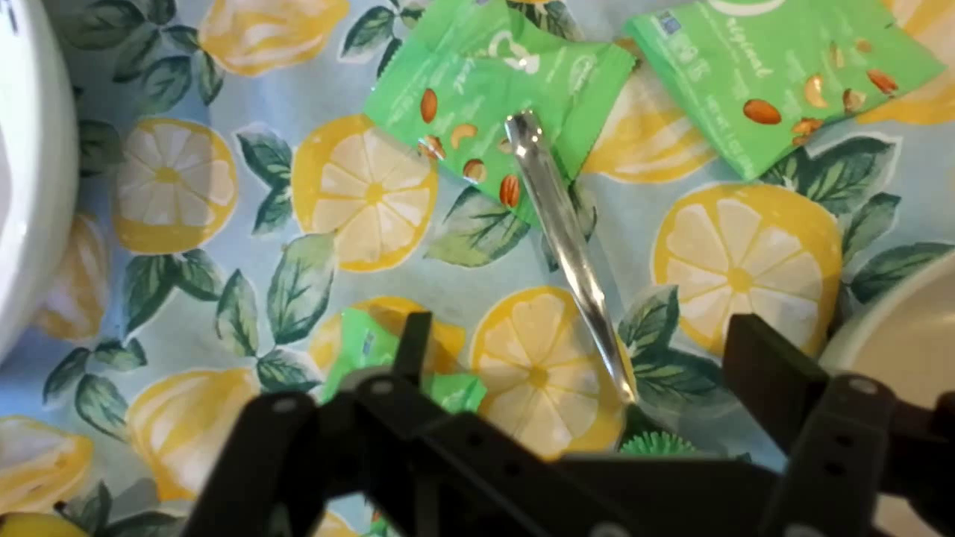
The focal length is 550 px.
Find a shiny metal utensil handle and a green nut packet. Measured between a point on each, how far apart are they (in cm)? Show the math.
Shiny metal utensil handle: at (545, 187), depth: about 24.3 cm
Green nut packet: at (369, 344), depth: about 24.2 cm
Difference in the image plane: about 10.5 cm
Depth difference = 24.3 - 24.2 = 0.1 cm
Distance = sqrt(difference in the image plane^2 + depth difference^2) = sqrt(10.5^2 + 0.1^2) = 10.5 cm
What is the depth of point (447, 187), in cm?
26.3
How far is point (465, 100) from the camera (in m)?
0.243
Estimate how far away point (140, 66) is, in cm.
29.7
